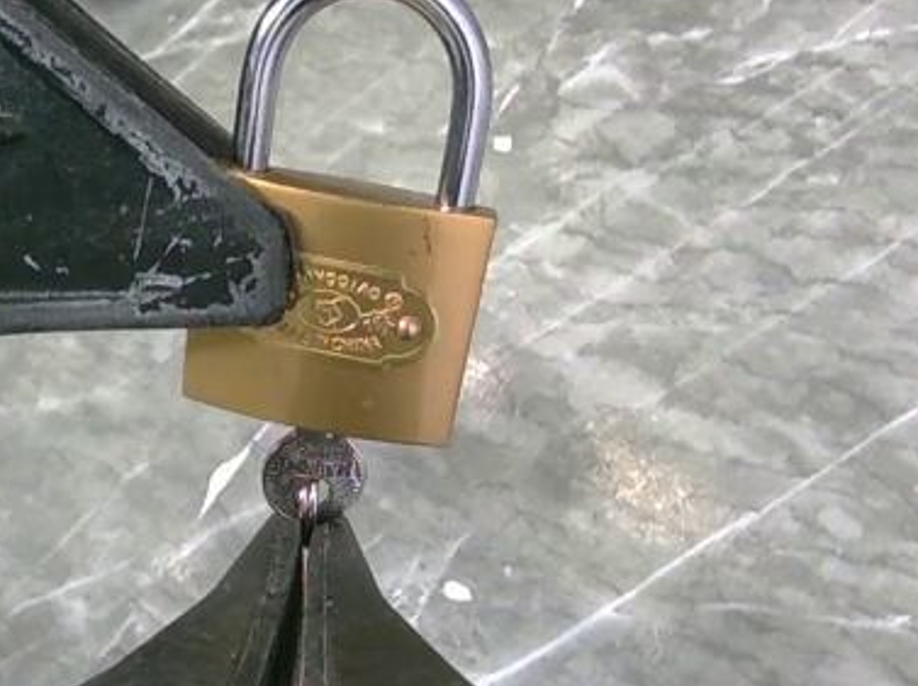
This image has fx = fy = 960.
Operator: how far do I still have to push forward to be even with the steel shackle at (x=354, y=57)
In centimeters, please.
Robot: Around 23.7 centimeters to go.
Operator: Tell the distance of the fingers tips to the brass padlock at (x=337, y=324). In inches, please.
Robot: That's about 1.7 inches.
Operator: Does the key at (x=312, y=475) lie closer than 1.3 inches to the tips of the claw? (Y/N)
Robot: Y
